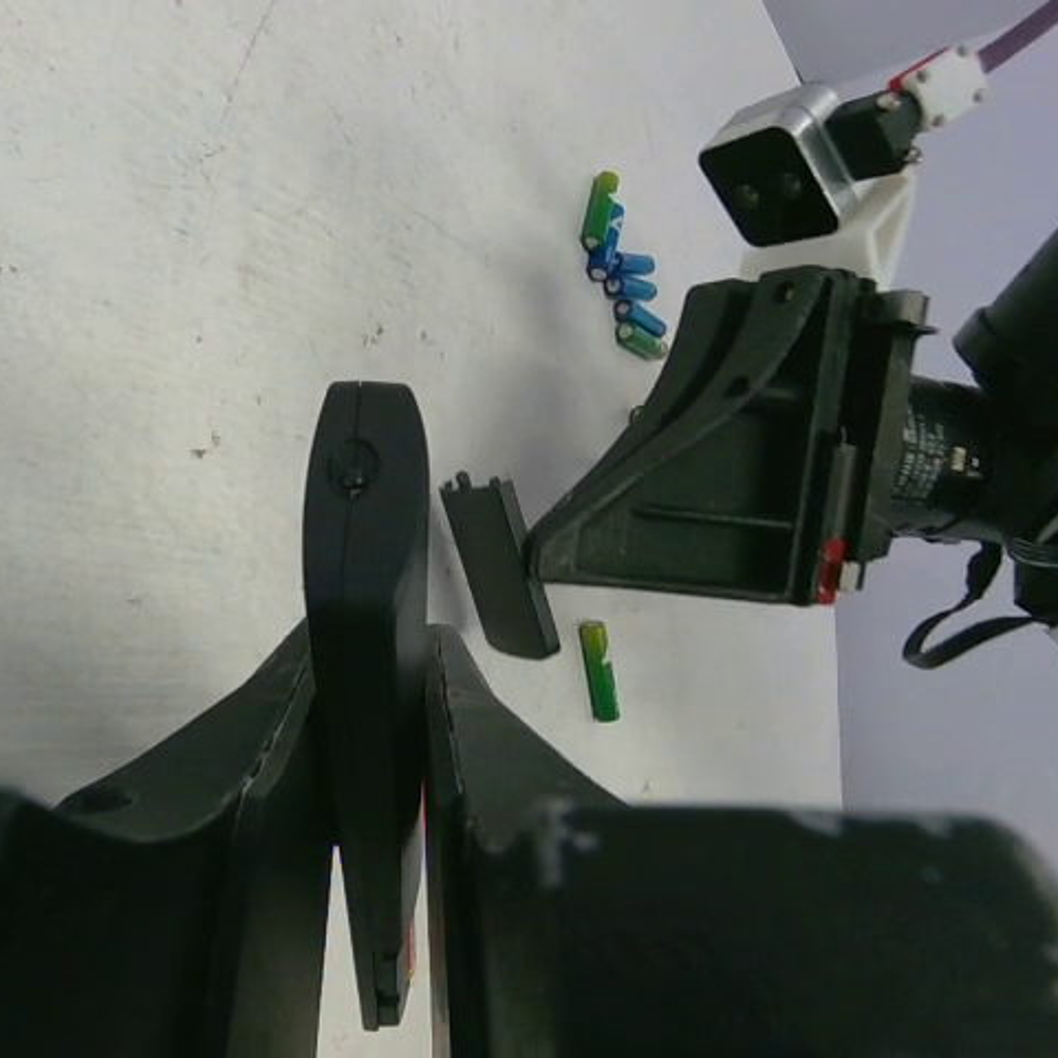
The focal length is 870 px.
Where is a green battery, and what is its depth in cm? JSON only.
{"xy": [594, 633], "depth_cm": 36.5}
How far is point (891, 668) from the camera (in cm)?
74.4
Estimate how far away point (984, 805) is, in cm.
69.2
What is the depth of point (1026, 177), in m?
0.73
